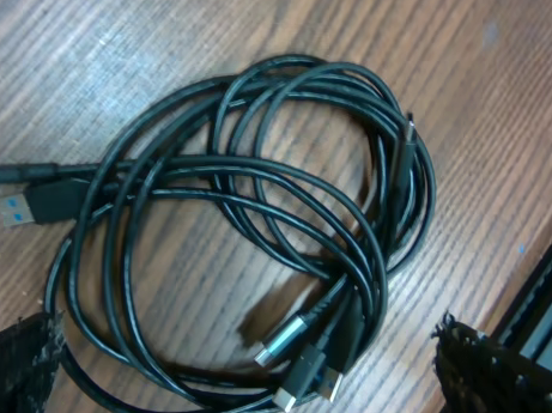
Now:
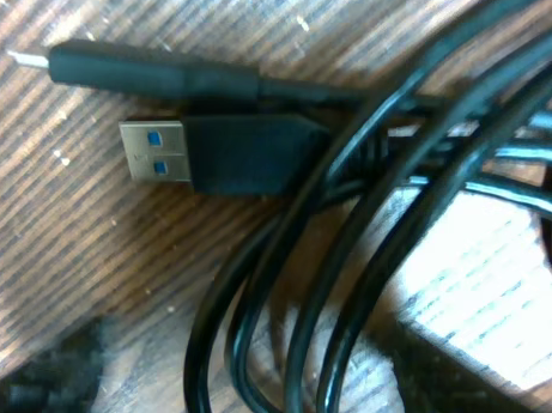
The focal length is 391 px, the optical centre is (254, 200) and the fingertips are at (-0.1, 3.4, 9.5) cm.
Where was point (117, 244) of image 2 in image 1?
[2, 269]
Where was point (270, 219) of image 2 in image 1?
[76, 229]
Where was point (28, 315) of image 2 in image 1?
out of view
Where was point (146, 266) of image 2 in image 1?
[21, 278]
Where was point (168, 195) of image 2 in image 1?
[27, 234]
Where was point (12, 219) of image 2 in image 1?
out of view
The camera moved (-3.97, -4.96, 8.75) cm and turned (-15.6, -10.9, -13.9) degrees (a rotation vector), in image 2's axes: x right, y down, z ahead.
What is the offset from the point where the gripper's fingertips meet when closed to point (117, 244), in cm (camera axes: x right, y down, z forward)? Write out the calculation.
Match in image 1: (2, 269)
Lens distortion: small
Corrected for the turn = (2, 269) rotated by (15.6, 10.9, 13.9) degrees = (99, 112)
Disparity in y = 112 - 244 = -132 px
Pixels from centre = 112 - 200 = -88 px
Depth = (focal length * move down - pixels from centre * move ahead) / disparity = (391 * (-4.96) - (-88) * 8.75) / (-132) = (-1939.36 - (-770)) / (-132) = -1169.36 / (-132) = 8.9 cm
Right of the camera = (x - centre x) * depth / focal length = (117 - 254) * 8.9 / 391 = -3.1 cm
Down from the camera = (y - centre y) * depth / focal length = (244 - 200) * 8.9 / 391 = 1.0 cm
Offset = (right, down, depth) - fingertips = (-3.1, 1.0, 8.9) - (-0.1, 3.4, 9.5) = (-3.0, -2.4, -0.6) cm
Between the fingers? no
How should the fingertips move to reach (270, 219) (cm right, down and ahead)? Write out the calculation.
Match in image 1: (76, 229)
Lens distortion: small
Corrected for the turn = (76, 229) rotated by (15.6, 10.9, 13.9) degrees = (166, 90)
Disparity in y = 90 - 219 = -129 px
Pixels from centre = 90 - 200 = -110 px
Depth = (focal length * move down - pixels from centre * move ahead) / disparity = (391 * (-4.96) - (-110) * 8.75) / (-129) = (-1939.36 - (-962.5)) / (-129) = -976.86 / (-129) = 7.6 cm
Right of the camera = (x - centre x) * depth / focal length = (270 - 254) * 7.6 / 391 = 0.3 cm
Down from the camera = (y - centre y) * depth / focal length = (219 - 200) * 7.6 / 391 = 0.4 cm
Offset = (right, down, depth) - fingertips = (0.3, 0.4, 7.6) - (-0.1, 3.4, 9.5) = (0.4, -3.0, -1.9) cm
Between the fingers? no
